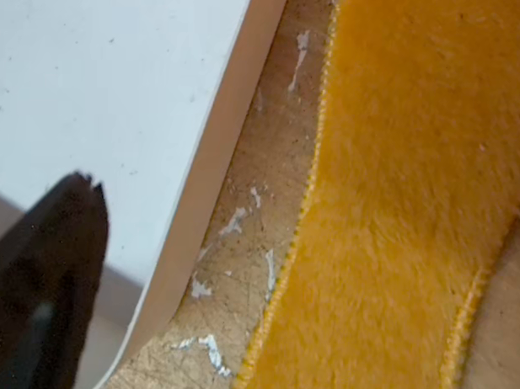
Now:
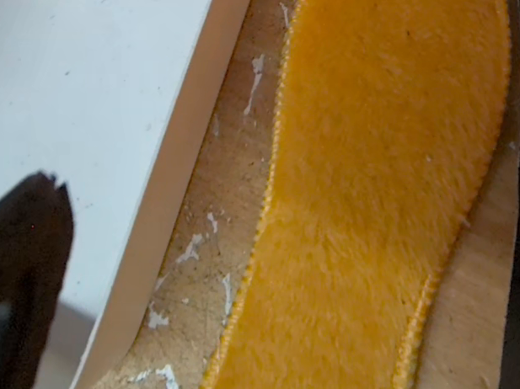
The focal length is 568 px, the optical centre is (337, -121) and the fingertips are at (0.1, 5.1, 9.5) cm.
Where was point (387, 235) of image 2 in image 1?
[437, 222]
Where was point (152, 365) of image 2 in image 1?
[194, 333]
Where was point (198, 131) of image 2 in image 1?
[242, 105]
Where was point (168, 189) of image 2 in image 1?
[213, 163]
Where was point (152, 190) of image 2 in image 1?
[197, 165]
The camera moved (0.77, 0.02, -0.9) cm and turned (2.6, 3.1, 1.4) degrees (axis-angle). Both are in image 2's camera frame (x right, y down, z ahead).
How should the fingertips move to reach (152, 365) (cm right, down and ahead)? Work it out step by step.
In image 1: (194, 333)
Lens distortion: small, but non-square pixels can throw off triangulation
Depth by eye ~ 18.5 cm
Right of the camera ~ -6.0 cm
Down from the camera ~ 14.8 cm
From the fingertips = (right, down, depth) - fingertips = (-6.0, 14.8, 18.5) - (0.1, 5.1, 9.5) = (-6.1, 9.7, 9.0) cm
Between the fingers? no
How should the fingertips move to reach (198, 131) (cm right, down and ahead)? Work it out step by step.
In image 1: (242, 105)
Lens distortion: small
With the camera's turn undone = (242, 105) rotated by (-2.6, -3.1, -1.4) degrees = (214, 141)
Shift in x = 214 - 198 = 16 px
Pixels from centre = 214 - 337 = -123 px
Depth = (focal length * move right - pixels from centre * move ahead) / shift = (568 * 0.77 - (-123) * (-0.9)) / 16 = (437.36 - 110.7) / 16 = 326.66 / 16 = 20.4 cm
Right of the camera ~ -5.0 cm
Down from the camera ~ 8.5 cm
From the fingertips = (right, down, depth) - fingertips = (-5.0, 8.5, 20.4) - (0.1, 5.1, 9.5) = (-5.1, 3.4, 10.9) cm
Between the fingers? no
